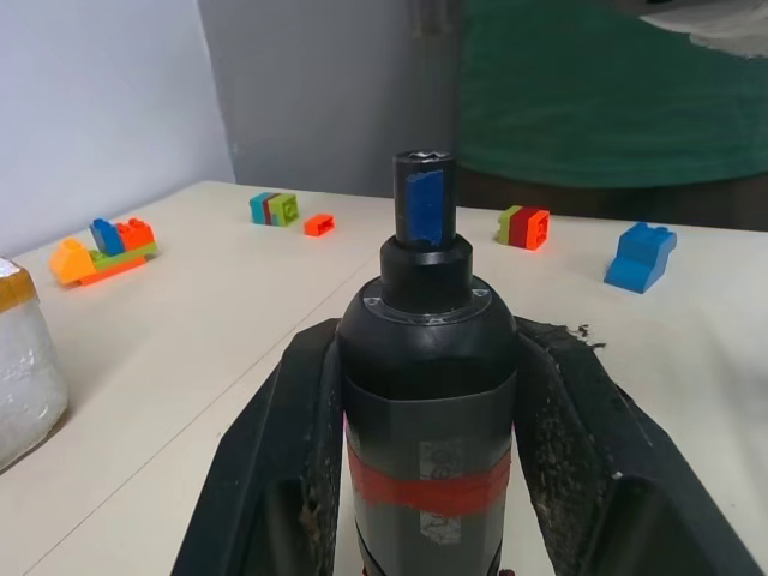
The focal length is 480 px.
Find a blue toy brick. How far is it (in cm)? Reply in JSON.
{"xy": [643, 251], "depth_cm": 35.7}
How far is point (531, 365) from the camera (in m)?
0.081
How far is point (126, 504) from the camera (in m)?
0.232
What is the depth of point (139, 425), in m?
0.281
